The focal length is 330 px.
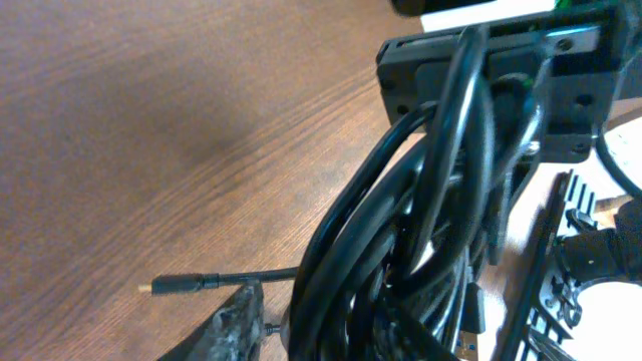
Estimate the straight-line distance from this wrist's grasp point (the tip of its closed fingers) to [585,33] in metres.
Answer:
0.14

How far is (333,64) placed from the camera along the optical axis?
1.410 feet

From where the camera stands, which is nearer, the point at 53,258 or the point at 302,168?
the point at 53,258

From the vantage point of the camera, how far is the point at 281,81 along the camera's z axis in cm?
38.0

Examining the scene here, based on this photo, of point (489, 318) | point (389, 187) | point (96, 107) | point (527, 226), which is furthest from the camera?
point (527, 226)

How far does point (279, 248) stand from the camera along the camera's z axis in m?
0.30

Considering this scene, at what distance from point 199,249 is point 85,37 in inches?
8.90

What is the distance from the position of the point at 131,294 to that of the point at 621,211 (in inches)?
19.96

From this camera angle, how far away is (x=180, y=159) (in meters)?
0.29

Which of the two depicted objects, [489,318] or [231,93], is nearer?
[231,93]

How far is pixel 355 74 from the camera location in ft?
1.44

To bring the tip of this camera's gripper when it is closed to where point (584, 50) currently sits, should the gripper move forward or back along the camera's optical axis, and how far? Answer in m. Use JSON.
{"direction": "forward", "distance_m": 0.038}

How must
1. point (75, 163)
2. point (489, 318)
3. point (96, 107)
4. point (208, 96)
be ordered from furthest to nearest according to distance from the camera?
point (489, 318) → point (208, 96) → point (96, 107) → point (75, 163)

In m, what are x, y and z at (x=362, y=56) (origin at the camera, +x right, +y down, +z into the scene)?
(0.058, -0.177, 0.462)

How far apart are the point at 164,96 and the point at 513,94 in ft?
0.99

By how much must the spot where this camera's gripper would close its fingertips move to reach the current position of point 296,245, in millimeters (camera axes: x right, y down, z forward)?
(-23, 27, 214)

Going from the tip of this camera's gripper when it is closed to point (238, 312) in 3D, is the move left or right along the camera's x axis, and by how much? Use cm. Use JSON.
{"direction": "left", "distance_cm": 1.7}

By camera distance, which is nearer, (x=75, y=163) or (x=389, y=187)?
(x=389, y=187)

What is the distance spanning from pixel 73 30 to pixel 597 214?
0.76 meters

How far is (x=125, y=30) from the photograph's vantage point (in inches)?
12.63

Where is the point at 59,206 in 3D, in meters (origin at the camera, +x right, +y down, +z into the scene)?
(-0.197, 0.019, 0.242)

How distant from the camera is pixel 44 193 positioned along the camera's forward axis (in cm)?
24.1

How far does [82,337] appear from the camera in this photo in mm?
218

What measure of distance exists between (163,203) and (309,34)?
29.1cm

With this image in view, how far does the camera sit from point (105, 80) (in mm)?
293

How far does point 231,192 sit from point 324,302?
23.8cm

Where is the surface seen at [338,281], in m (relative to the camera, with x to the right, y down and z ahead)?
(0.004, 0.025, 0.081)
